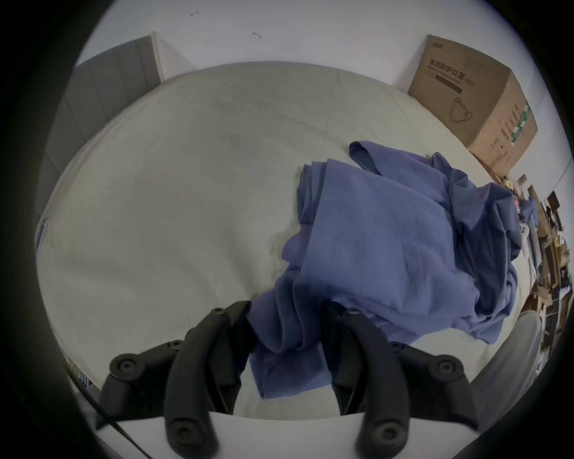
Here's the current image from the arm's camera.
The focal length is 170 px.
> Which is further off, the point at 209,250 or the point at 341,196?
The point at 341,196.
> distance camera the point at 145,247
4.6 inches.
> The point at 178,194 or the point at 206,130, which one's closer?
The point at 178,194.
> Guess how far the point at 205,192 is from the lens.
5.8 inches.
